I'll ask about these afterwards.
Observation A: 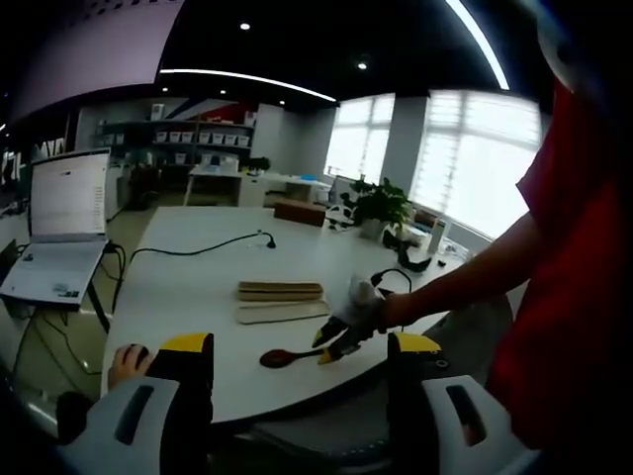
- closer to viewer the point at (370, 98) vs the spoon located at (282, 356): the spoon located at (282, 356)
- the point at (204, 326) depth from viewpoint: 0.388 m
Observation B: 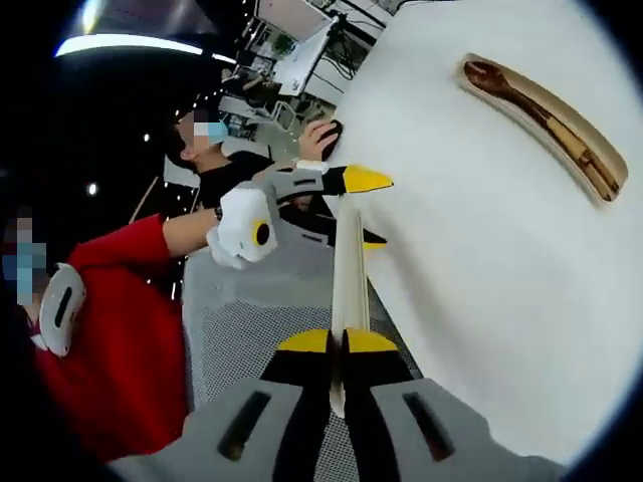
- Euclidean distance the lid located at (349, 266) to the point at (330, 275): 0.188 m
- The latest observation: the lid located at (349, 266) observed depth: 0.156 m
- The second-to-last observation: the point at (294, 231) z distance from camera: 1.068 m
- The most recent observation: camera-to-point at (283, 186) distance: 0.222 m
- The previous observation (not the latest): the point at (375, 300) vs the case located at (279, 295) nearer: the point at (375, 300)
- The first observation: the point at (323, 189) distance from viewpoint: 3.752 m
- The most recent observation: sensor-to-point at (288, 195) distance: 0.231 m
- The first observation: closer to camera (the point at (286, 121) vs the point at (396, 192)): the point at (396, 192)
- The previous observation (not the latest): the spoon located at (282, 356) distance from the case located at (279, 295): 0.200 m
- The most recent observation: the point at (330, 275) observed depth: 0.338 m
